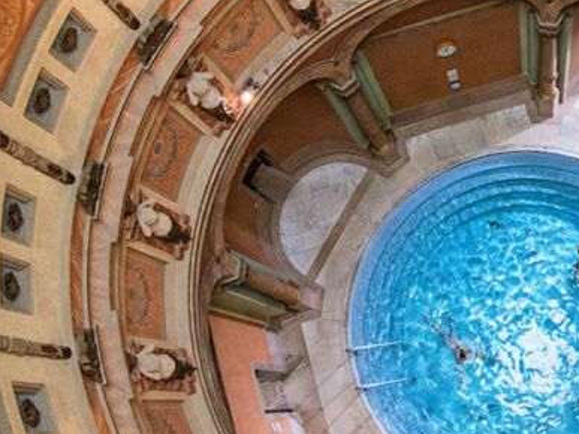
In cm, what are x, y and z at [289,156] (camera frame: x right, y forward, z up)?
(0, 2422, 130)

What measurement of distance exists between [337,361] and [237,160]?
6.66 meters

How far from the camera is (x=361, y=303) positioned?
2502 cm

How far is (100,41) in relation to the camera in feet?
57.7

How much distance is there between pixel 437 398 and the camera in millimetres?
24468

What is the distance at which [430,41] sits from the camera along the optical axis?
71.7 feet

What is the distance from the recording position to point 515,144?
81.0 ft

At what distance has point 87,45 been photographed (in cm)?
1749

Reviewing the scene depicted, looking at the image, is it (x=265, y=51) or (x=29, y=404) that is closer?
(x=29, y=404)

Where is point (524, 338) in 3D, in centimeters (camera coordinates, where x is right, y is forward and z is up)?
(507, 2418, -263)

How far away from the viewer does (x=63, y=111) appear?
17378mm

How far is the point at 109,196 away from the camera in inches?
702

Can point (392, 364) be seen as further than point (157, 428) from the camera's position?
Yes

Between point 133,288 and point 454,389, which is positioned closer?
point 133,288

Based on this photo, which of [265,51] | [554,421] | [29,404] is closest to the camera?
[29,404]

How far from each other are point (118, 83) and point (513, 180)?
34.6 feet

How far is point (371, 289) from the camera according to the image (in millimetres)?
25094

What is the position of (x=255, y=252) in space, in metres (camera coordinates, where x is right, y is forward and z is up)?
(-0.71, 23.22, -0.72)

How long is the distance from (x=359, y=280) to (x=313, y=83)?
17.5 feet

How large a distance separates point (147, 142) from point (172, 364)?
11.8 ft

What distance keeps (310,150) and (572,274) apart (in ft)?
20.6

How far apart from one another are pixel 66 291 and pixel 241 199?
685cm

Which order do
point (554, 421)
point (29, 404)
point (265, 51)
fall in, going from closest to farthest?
point (29, 404) → point (265, 51) → point (554, 421)
